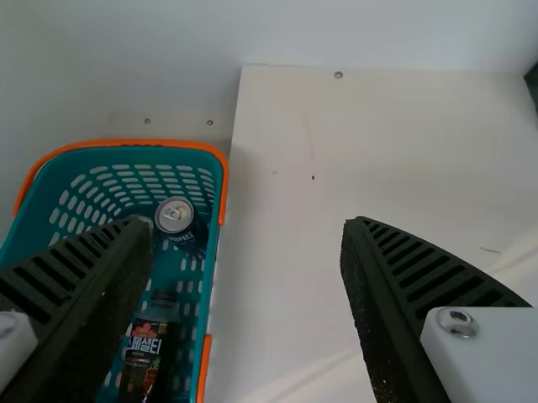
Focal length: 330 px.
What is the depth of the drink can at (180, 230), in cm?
46.0
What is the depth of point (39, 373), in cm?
6.1
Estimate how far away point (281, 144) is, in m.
0.512
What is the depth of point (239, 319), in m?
0.410
